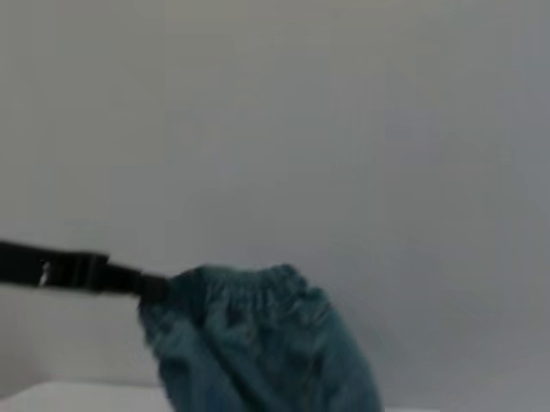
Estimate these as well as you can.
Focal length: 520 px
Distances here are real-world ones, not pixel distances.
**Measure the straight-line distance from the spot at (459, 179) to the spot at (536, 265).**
roughly 8.2 centimetres

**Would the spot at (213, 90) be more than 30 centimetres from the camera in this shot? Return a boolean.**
true

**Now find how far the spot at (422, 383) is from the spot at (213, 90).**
roughly 31.8 centimetres

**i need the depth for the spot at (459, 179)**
roughly 39.5 centimetres

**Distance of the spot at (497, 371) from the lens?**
roughly 41.6 centimetres

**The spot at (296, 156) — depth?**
roughly 45.5 centimetres

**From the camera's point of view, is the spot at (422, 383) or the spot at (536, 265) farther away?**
the spot at (422, 383)

